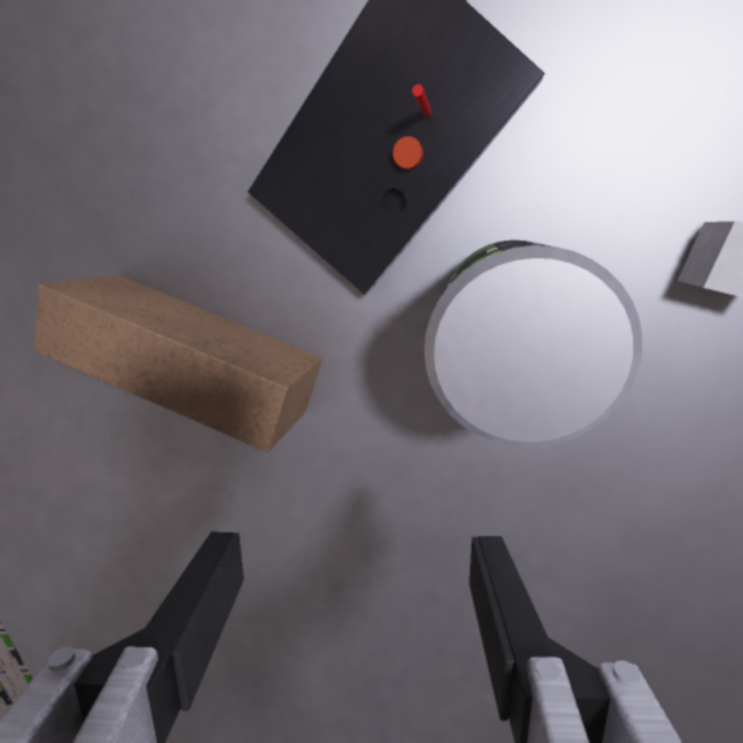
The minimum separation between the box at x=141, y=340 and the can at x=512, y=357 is 8 centimetres.
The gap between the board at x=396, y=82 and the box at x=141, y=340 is 5 centimetres.
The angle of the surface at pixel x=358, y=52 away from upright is 90°.
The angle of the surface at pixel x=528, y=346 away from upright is 90°.
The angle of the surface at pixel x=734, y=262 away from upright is 90°.
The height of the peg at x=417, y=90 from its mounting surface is 4 centimetres.
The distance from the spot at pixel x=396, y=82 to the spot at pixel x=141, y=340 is 19 centimetres.
